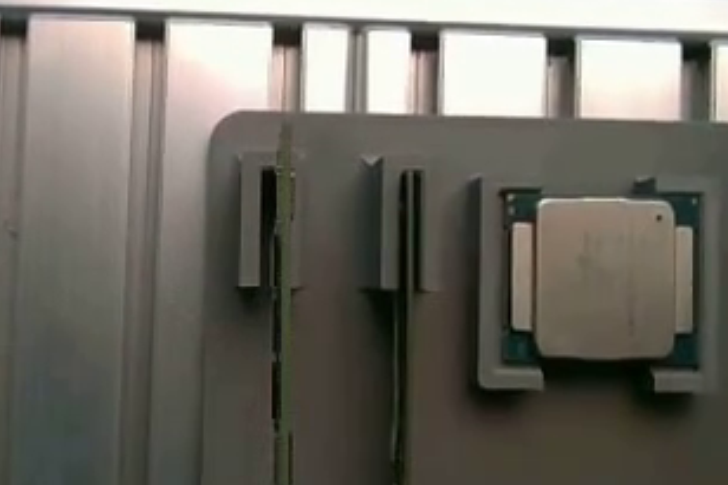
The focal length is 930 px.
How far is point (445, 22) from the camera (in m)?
0.27
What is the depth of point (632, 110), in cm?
26.9
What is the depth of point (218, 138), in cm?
26.1
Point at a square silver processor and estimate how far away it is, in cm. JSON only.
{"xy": [603, 282], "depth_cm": 24.4}
